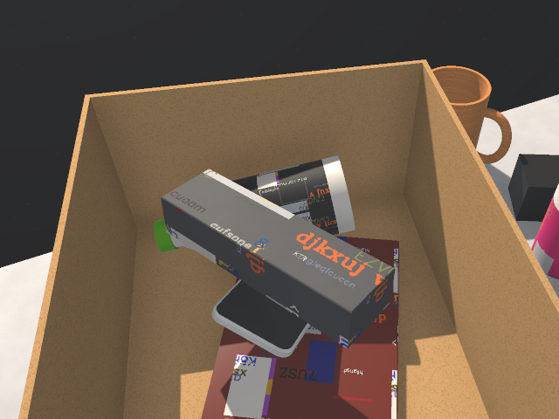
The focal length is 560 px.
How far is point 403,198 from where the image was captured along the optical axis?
613mm

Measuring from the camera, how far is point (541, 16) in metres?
1.087

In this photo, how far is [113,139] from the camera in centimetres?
51.8

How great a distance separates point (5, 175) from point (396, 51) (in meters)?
0.692

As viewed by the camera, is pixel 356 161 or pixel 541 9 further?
pixel 541 9

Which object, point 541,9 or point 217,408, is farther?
point 541,9

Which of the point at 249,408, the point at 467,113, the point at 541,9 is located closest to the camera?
the point at 249,408

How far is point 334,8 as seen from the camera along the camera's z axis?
0.905 meters

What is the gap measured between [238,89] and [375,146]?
0.154m

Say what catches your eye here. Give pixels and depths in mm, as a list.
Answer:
- box [280, 255]: 385 mm
- block [535, 184]: 550 mm

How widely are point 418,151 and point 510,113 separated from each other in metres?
0.245

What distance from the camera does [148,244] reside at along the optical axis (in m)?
0.588

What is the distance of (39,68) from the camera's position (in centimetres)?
80.0

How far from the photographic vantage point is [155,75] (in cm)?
87.1

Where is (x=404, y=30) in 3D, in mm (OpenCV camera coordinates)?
(223, -318, 989)

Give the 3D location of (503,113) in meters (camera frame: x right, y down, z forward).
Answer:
(0.290, -0.125, 0.712)

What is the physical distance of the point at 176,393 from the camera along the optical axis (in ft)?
1.552

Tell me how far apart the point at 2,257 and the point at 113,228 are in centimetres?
59.9
